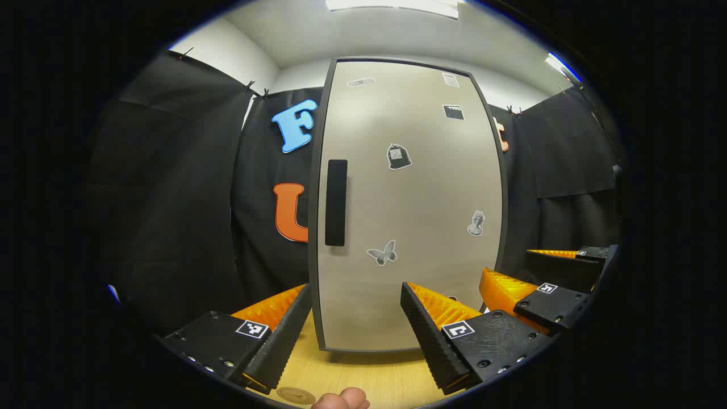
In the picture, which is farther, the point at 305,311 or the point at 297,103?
the point at 297,103

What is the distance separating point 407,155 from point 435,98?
183 millimetres

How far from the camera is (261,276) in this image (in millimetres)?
741

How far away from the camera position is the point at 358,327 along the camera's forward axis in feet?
0.922

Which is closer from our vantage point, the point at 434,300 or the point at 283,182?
the point at 434,300

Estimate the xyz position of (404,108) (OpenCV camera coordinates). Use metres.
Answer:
(0.082, -0.216, 0.297)

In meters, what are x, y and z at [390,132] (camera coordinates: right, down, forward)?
(0.051, -0.150, 0.293)

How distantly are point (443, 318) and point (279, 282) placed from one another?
2.815ft

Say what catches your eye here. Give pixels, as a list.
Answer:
- light wooden tabletop (363, 380)
- ceiling light (392, 1)

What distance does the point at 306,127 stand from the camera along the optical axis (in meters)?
0.805

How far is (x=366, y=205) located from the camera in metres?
0.286

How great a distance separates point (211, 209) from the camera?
23.77 inches

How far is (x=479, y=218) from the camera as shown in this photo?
29.0 centimetres

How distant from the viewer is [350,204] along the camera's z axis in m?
0.285

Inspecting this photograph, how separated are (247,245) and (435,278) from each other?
2.700ft

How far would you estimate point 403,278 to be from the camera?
0.284 m

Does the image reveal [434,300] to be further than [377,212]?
No

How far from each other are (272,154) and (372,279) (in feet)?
2.603
